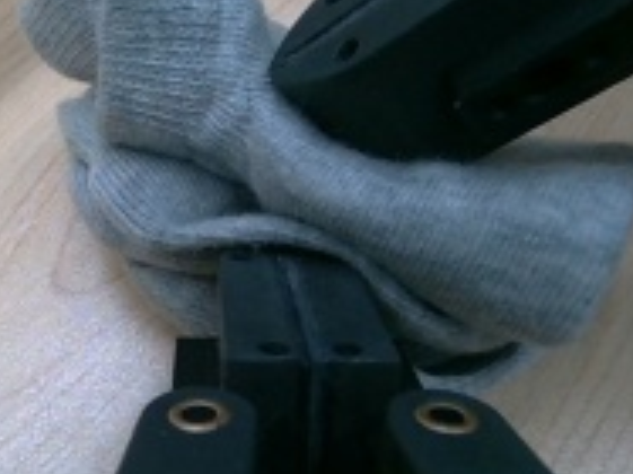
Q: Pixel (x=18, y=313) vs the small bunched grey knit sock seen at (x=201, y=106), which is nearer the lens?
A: small bunched grey knit sock seen at (x=201, y=106)
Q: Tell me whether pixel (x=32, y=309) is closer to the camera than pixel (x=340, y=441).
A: No
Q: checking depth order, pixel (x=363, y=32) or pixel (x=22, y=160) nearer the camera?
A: pixel (x=363, y=32)
